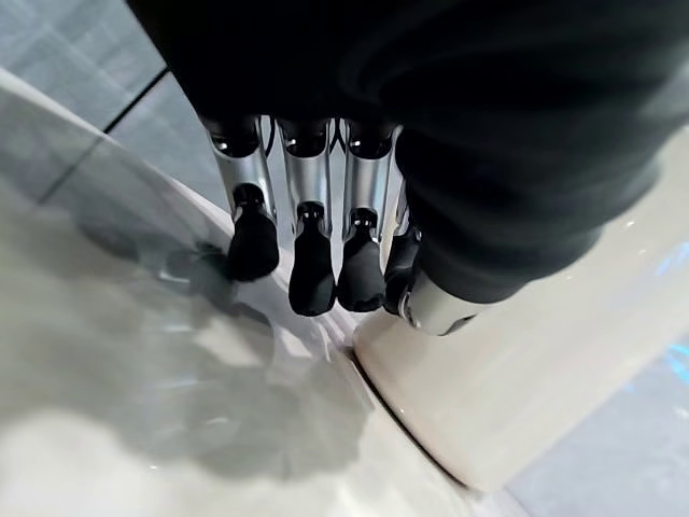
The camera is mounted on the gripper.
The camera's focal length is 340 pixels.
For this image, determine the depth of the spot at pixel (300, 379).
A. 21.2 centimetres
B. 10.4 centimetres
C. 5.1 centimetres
B
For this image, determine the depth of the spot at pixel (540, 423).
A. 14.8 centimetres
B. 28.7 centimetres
A
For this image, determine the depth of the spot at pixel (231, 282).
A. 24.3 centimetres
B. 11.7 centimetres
B
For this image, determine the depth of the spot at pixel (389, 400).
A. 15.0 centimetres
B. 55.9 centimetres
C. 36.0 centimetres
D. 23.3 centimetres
A
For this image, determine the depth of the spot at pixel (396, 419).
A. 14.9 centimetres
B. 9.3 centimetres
A
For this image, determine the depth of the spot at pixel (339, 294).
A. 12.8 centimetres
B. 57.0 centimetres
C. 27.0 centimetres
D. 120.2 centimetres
A
